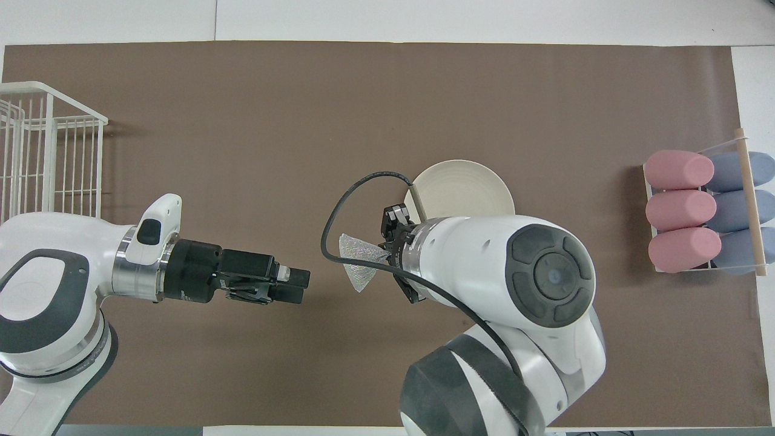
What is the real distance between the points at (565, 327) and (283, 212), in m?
0.675
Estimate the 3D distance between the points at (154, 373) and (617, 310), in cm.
93.2
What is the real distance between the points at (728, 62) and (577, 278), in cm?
94.4
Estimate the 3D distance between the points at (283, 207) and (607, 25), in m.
0.808
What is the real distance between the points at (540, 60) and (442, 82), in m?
0.217
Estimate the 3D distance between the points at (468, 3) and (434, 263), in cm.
76.7
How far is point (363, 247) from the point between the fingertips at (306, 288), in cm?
9.3
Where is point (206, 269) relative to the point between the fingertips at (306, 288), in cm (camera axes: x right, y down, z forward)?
-10.8, -3.2, -5.8
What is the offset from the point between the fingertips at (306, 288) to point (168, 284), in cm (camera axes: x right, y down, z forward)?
-15.0, -1.5, -6.4
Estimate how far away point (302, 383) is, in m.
0.819
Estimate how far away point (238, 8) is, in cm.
91.4
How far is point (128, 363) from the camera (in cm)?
81.6
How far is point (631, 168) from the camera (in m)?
0.874
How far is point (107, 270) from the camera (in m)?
0.463
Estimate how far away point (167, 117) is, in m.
0.882
